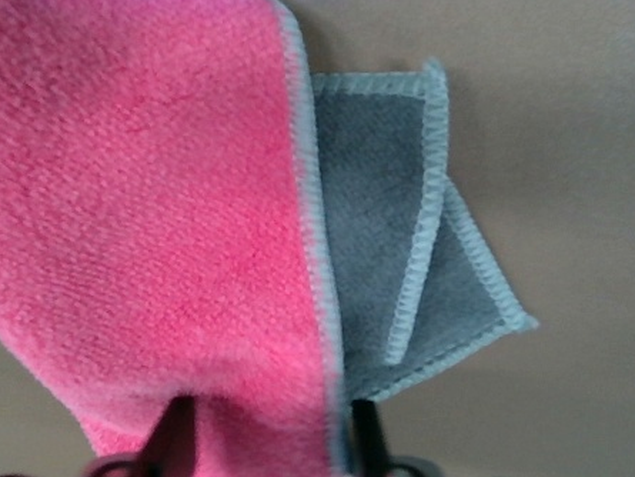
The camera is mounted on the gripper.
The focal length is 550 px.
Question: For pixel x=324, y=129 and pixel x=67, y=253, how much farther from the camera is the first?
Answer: 21 millimetres

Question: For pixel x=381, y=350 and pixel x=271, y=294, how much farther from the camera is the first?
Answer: 23 millimetres

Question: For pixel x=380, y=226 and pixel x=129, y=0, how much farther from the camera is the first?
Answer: 34 millimetres

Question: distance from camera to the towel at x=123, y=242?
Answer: 129 millimetres

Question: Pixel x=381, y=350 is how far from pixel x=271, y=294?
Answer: 42 millimetres

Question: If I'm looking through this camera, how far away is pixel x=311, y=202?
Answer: 135 millimetres

